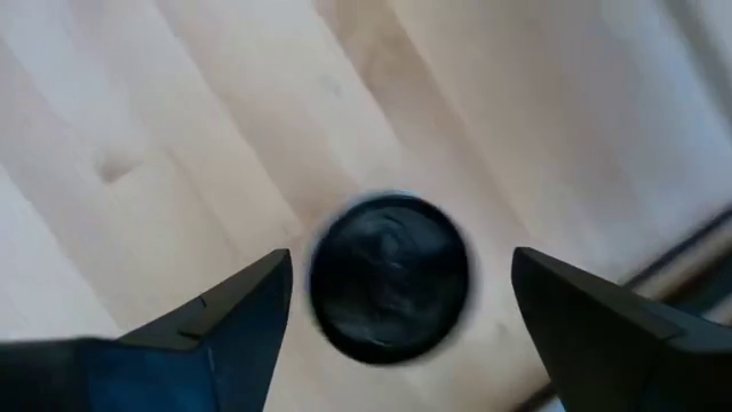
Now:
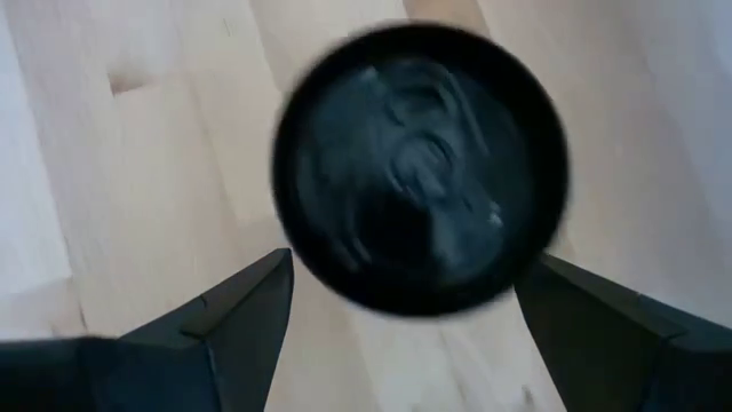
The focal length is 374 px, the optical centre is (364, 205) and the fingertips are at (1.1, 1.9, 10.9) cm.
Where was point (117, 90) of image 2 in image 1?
[109, 180]
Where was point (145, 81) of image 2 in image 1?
[133, 165]
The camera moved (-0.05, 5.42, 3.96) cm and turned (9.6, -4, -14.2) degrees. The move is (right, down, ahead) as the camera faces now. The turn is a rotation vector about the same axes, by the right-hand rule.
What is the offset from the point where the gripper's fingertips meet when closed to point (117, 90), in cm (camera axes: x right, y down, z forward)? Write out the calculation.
In image 1: (109, 180)
Lens distortion: small
Without the rotation = (109, 180) rotated by (-9.6, 4, 14.2) degrees = (153, 186)
Parallax in y = 186 - 90 = 96 px
Pixels from centre = 186 - 205 = -19 px
Depth = (focal length * move down - pixels from centre * move ahead) / parallax = (374 * 5.42 - (-19) * 3.96) / 96 = (2027.08 - (-75.24)) / 96 = 2102.32 / 96 = 21.9 cm
Right of the camera ~ -14.6 cm
Down from the camera ~ -6.8 cm
Offset = (right, down, depth) - fingertips = (-14.6, -6.8, 21.9) - (1.1, 1.9, 10.9) = (-15.7, -8.7, 11.0) cm
If I closed now, would that point be between the fingertips? no
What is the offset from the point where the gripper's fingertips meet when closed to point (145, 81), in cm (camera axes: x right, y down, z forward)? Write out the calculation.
In image 1: (133, 165)
Lens distortion: small
Without the rotation = (133, 165) rotated by (-9.6, 4, 14.2) degrees = (179, 178)
Parallax in y = 178 - 81 = 97 px
Pixels from centre = 178 - 205 = -27 px
Depth = (focal length * move down - pixels from centre * move ahead) / parallax = (374 * 5.42 - (-27) * 3.96) / 97 = (2027.08 - (-106.92)) / 97 = 2134 / 97 = 22.0 cm
Right of the camera ~ -13.0 cm
Down from the camera ~ -7.4 cm
Offset = (right, down, depth) - fingertips = (-13.0, -7.4, 22.0) - (1.1, 1.9, 10.9) = (-14.1, -9.3, 11.1) cm
If I closed now, would that point be between the fingertips? no
